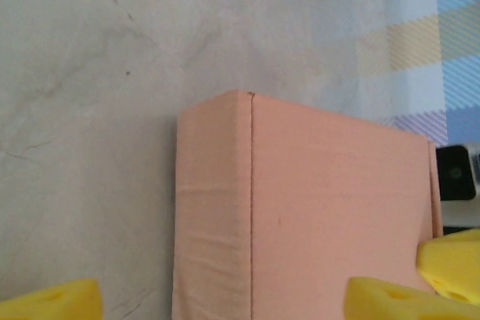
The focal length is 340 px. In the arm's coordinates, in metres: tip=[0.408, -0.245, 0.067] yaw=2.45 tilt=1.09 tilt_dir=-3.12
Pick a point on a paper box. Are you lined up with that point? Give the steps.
Paper box: at (300, 198)
Spot straight below the gripper: (115, 281)
Offset right in the picture ≈ 0.037 m
Offset up in the picture ≈ 0.028 m
Picture right, in the arm's axes = (cos(yaw), sin(yaw)) = (cos(2.45), sin(2.45)) = (-0.770, 0.638)
Picture up, in the arm's axes = (-sin(yaw), cos(yaw)) = (-0.638, -0.770)
Move = offset right × picture right + offset up × picture up = 0.037 × (-0.770, 0.638) + 0.028 × (-0.638, -0.770) = (-0.046, 0.002) m
New position = tip + move = (0.408, -0.245) + (-0.046, 0.002) = (0.362, -0.243) m
Length of the move = √((-0.046)² + 0.002²) = 0.046 m
Lined up (within 0.02 m)? 0.046 ≥ 0.02, so no
